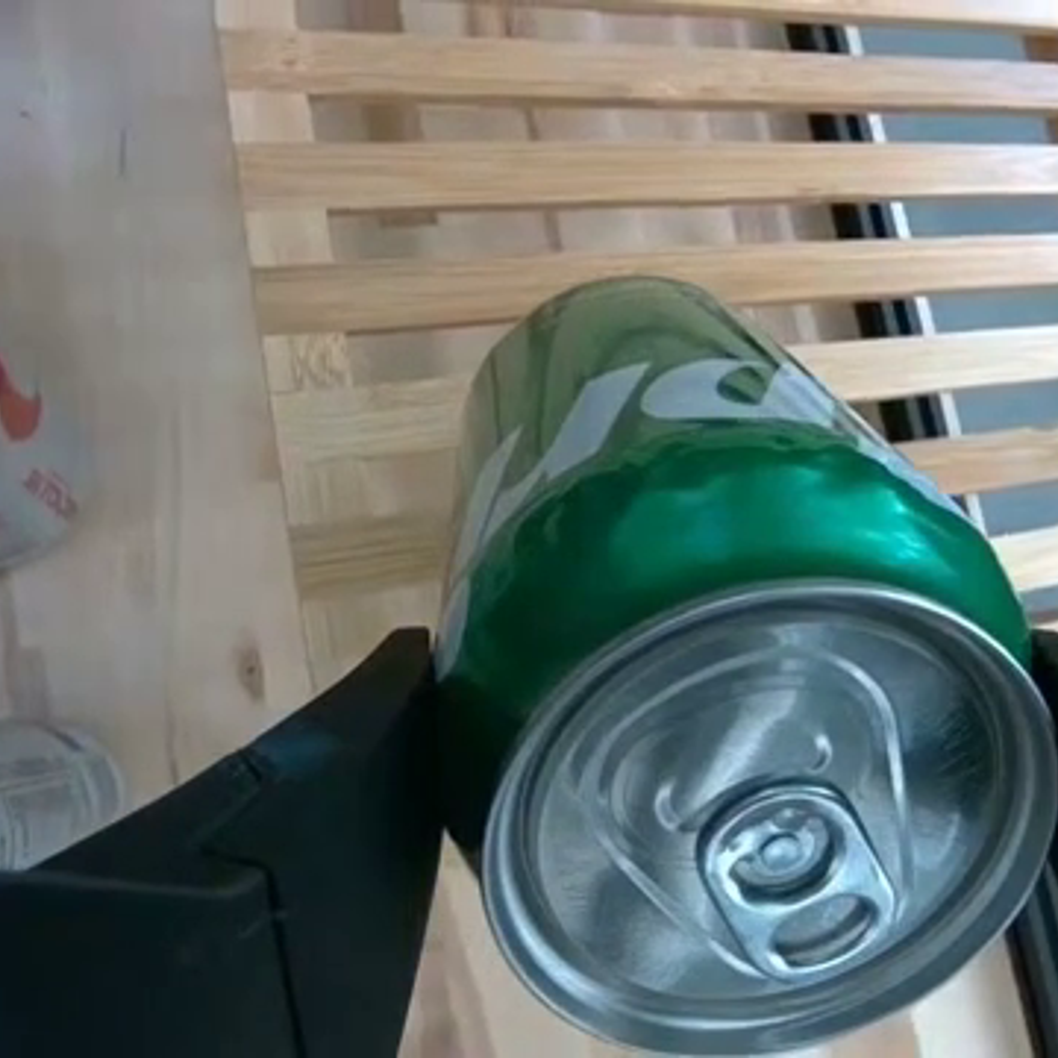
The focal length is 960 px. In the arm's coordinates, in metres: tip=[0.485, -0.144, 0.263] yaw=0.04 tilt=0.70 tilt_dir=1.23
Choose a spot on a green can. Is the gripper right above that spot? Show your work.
Green can: pixel (709, 592)
Spot straight below the gripper: (767, 683)
Error right in the image ~ -0.018 m
Error up in the image ~ 0.003 m
Image right, in the arm's axes = (cos(yaw), sin(yaw)) = (cos(0.04), sin(0.04)) = (0.999, 0.040)
Image up, in the arm's axes = (-sin(yaw), cos(yaw)) = (-0.040, 0.999)
Move = error right * image right + error up * image up = -0.018 * (0.999, 0.040) + 0.003 * (-0.040, 0.999) = (-0.018, 0.002) m
New position = tip + move = (0.485, -0.144) + (-0.018, 0.002) = (0.467, -0.142) m
Distance to move = sqrt((-0.018)**2 + 0.002**2) = 0.018 m
Lined up (within 0.02 m)? 0.018 < 0.02, so yes
